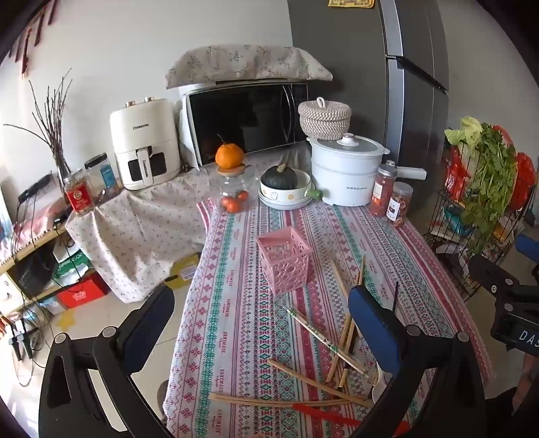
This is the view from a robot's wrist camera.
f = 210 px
the microwave near 253,114 vs the pink holder basket near 283,271 farther - The microwave
spatial distance the pink holder basket near 283,271 to the squash near 279,177 - 317 mm
breadth of the squash near 279,177 - 104 mm
camera proximity the wooden chopstick near 272,362 vs the squash near 279,177 - The wooden chopstick
